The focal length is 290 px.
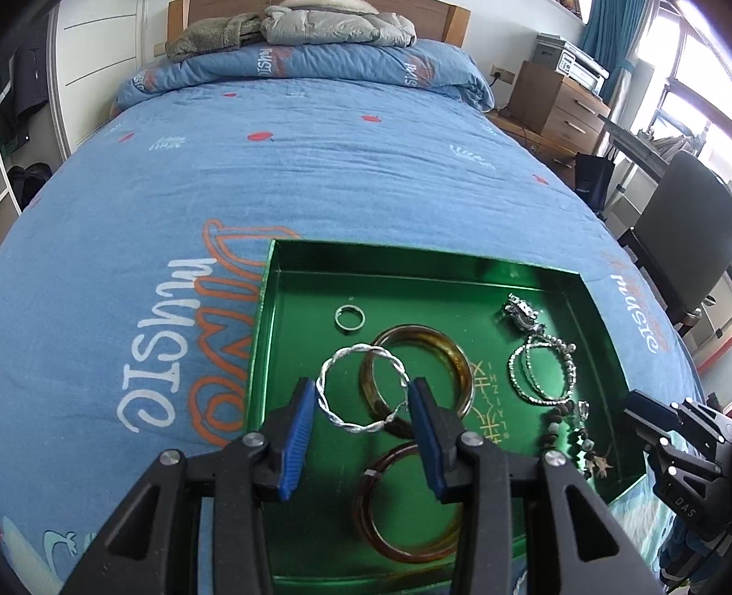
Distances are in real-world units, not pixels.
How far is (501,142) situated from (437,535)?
2.758 feet

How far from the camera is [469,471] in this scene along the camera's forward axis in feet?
0.22

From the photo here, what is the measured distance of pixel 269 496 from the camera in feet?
0.20

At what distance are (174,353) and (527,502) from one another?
0.686ft

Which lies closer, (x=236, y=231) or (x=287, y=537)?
(x=287, y=537)

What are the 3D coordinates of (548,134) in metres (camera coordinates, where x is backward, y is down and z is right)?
(-1.206, -0.939, 1.036)

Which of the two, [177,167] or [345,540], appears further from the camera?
[177,167]

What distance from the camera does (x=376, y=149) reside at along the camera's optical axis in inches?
16.29

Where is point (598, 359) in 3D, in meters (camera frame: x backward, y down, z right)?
(-0.209, 0.058, 0.227)

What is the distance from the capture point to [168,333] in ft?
0.56

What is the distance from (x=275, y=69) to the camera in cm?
75.5

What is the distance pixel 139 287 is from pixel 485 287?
1.006ft

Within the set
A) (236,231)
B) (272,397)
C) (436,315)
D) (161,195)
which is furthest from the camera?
(161,195)

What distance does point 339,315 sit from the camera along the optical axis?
0.673ft

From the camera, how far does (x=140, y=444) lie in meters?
0.12

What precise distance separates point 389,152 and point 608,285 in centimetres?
39.5

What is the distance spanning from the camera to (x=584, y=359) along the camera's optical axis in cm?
21.8
